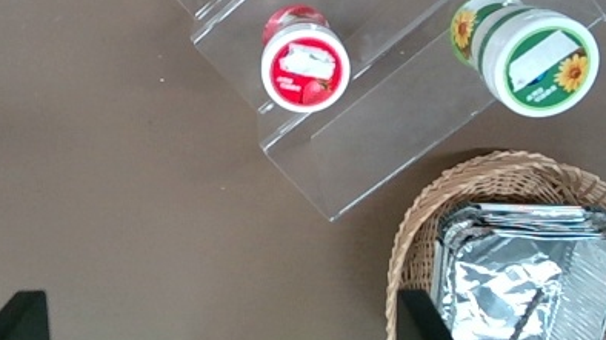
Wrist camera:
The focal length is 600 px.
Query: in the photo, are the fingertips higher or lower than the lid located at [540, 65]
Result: Lower
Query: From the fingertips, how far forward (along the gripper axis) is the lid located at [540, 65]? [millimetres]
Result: About 156 millimetres
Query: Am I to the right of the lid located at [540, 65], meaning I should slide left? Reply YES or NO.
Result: NO
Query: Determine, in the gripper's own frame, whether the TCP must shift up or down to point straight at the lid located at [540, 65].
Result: Up
